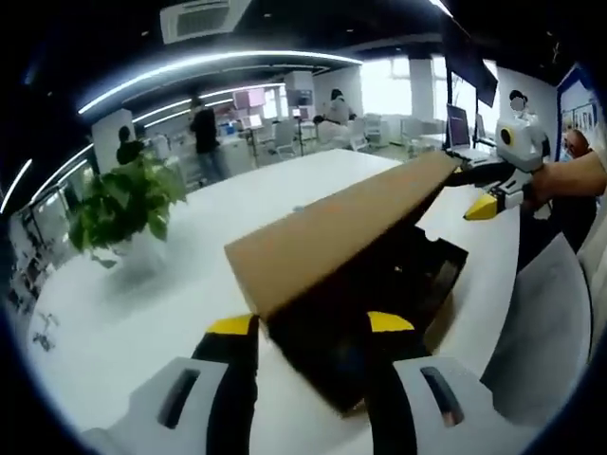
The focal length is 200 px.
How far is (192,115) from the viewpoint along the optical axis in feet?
6.368

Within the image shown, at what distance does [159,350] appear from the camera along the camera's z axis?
0.746 feet

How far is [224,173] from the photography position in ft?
8.761

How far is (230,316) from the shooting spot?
30.5 cm

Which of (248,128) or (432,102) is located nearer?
(248,128)

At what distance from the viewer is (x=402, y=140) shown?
170.21 inches

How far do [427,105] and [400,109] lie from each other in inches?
29.68

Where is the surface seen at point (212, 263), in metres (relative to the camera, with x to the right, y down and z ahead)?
(-0.231, 0.089, 0.426)

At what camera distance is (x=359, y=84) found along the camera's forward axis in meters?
4.563

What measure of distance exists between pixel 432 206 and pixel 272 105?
19.572 feet

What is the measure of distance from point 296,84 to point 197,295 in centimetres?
663.1

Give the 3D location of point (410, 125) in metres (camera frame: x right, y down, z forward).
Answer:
(2.355, -2.388, 3.921)

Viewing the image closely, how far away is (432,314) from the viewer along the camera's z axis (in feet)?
0.684

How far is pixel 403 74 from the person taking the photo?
3.585 m

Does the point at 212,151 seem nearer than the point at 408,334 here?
No

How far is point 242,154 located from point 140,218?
2.853 m

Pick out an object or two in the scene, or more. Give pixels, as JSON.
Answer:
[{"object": "white table", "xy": [142, 303]}, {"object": "brown lid", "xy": [341, 232]}, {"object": "potted plant", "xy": [123, 209]}, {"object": "shoe box", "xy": [379, 314]}]

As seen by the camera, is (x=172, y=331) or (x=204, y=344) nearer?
(x=204, y=344)
